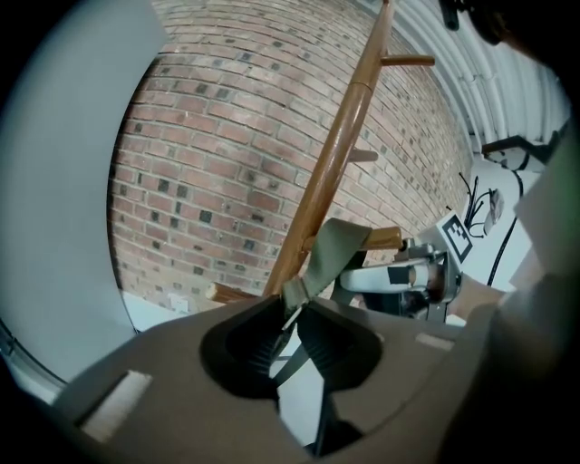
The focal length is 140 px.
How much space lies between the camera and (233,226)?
0.46 metres

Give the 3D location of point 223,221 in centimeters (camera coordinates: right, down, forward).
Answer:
(-22.6, -3.4, 44.7)

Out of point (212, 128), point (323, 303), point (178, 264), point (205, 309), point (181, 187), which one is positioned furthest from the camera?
point (205, 309)

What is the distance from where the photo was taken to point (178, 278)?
475 mm

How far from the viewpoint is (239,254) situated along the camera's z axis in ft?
1.64

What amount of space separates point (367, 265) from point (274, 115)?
814 mm

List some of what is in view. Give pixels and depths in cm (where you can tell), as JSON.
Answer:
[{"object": "coat rack", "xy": [337, 155], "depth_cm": 12.7}, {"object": "grey-green strap", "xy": [337, 255]}]

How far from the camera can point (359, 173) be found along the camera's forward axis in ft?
1.62

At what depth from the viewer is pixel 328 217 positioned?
1.746 ft

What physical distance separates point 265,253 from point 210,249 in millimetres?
207

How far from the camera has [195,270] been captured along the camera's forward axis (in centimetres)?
48.1

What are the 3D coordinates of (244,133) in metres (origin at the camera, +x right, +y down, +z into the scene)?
(-0.139, -0.307, 0.365)

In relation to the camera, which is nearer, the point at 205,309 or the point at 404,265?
the point at 404,265

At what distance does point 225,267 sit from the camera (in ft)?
1.67

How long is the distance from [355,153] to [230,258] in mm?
509

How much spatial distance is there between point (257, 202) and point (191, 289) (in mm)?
486

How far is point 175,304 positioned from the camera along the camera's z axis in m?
0.51

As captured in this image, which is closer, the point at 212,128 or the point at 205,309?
the point at 212,128
